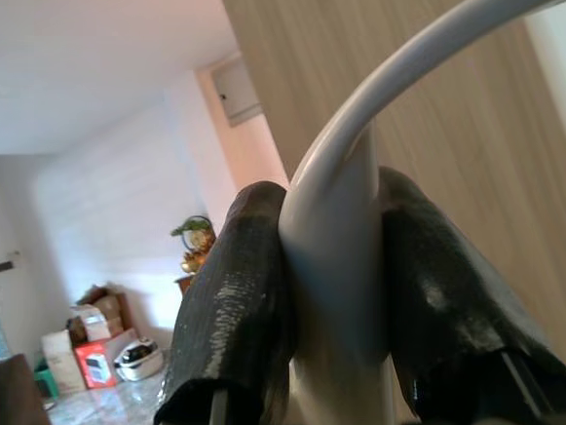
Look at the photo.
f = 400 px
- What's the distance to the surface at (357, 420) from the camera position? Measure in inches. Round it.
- Approx. 3 in.
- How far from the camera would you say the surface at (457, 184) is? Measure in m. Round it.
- Approx. 0.66 m.
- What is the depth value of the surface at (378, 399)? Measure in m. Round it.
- Approx. 0.08 m.
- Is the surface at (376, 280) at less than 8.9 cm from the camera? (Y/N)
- Y.
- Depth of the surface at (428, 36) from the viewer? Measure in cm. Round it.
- Approx. 6 cm.
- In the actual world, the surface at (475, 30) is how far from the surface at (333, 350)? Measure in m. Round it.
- Approx. 0.06 m.
